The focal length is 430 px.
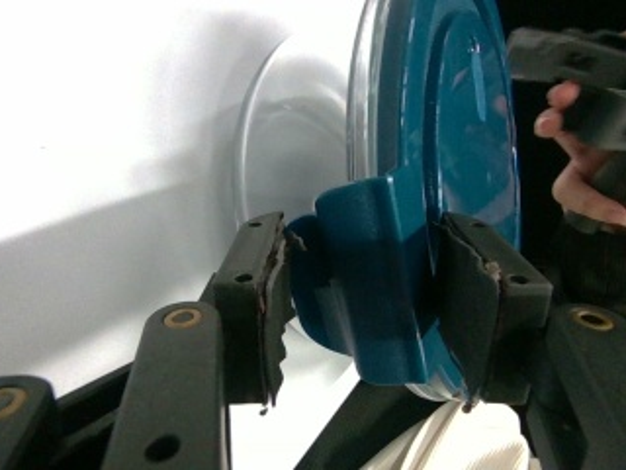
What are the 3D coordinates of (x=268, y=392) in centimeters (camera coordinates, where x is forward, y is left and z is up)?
(7.7, 0.8, -2.9)

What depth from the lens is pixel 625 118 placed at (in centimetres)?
18.6

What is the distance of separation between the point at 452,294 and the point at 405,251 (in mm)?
14

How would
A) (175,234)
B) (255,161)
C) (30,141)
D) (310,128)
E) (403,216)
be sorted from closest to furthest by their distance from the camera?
(403,216), (30,141), (175,234), (255,161), (310,128)

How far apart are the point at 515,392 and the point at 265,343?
0.150 feet

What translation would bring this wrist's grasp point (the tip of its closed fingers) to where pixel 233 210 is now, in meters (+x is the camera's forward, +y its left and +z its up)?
(0.047, 0.042, 0.017)

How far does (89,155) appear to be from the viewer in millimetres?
122

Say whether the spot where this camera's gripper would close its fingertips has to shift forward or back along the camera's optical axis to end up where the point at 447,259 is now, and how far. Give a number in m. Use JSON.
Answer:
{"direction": "back", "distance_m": 0.020}

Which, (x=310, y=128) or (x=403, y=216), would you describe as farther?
(x=310, y=128)

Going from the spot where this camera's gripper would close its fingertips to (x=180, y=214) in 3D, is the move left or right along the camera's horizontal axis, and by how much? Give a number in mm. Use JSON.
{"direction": "left", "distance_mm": 56}

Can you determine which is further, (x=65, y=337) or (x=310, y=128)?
(x=310, y=128)

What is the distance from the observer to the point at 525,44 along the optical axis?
21.4 centimetres

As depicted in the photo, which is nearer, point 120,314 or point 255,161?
point 120,314

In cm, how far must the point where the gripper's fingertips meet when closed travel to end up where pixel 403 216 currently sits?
2.6

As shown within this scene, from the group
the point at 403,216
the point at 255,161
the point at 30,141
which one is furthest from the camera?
the point at 255,161

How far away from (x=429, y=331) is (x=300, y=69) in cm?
15.0

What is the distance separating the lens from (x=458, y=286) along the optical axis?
87mm

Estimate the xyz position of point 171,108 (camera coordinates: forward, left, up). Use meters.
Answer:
(0.147, 0.049, 0.043)

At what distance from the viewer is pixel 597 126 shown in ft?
0.624

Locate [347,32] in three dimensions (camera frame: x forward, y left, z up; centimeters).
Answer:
(25.0, -2.0, 12.0)

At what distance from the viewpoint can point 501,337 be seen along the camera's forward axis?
71 mm

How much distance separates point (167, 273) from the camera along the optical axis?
0.134 meters

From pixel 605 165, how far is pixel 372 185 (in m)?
0.233

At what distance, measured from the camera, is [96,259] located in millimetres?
119

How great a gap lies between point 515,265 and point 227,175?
0.372ft

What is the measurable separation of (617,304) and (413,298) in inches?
11.58

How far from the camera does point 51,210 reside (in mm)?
112
